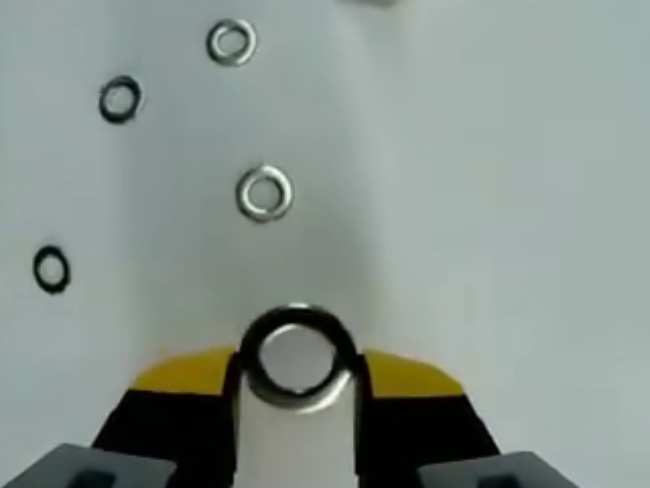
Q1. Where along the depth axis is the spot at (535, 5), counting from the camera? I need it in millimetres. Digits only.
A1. 155

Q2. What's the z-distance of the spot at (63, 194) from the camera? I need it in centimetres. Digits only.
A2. 14.5

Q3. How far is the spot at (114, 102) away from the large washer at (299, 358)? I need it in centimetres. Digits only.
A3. 11.8

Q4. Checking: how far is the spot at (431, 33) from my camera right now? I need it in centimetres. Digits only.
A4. 15.2

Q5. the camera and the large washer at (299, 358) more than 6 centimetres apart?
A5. Yes

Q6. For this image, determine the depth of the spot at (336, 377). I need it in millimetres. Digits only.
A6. 130

